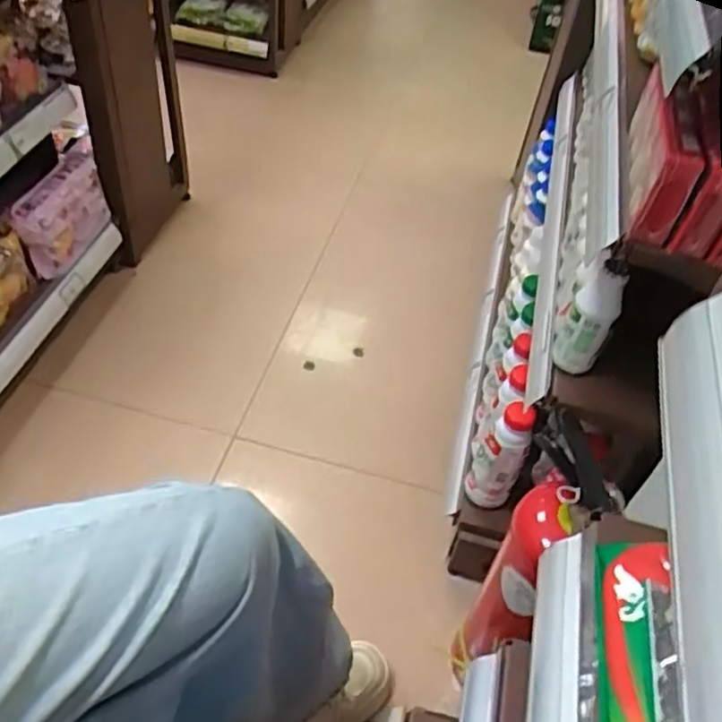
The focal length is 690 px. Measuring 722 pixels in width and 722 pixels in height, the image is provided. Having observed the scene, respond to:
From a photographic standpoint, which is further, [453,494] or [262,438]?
[262,438]

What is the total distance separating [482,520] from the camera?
1010 millimetres

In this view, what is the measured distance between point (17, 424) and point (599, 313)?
38.13 inches

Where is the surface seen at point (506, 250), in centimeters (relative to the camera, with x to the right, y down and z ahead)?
(30.0, -22.8, 142.3)

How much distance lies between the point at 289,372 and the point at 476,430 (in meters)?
0.437

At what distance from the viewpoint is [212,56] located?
2.121m

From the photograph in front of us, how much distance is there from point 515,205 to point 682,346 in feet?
3.879

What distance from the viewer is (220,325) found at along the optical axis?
1.425 m

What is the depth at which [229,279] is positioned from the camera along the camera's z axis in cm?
146.6

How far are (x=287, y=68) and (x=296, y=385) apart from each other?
4.143 feet

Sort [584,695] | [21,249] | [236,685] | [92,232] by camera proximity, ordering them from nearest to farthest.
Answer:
[584,695] → [236,685] → [21,249] → [92,232]

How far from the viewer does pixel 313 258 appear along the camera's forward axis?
1466 mm

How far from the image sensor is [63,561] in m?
0.457

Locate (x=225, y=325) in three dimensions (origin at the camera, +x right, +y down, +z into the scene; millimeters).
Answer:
(-280, -73, 1425)

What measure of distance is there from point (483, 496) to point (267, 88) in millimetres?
1584

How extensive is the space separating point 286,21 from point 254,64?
156 millimetres

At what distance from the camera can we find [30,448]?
118.5 cm

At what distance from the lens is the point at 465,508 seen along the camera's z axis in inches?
39.89

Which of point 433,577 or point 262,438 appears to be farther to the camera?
point 262,438

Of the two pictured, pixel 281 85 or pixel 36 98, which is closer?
pixel 36 98

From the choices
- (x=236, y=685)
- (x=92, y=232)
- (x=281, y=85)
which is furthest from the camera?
(x=281, y=85)

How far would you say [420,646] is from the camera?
1.074 m

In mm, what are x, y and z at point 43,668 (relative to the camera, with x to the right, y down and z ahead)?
(-202, 196, 440)
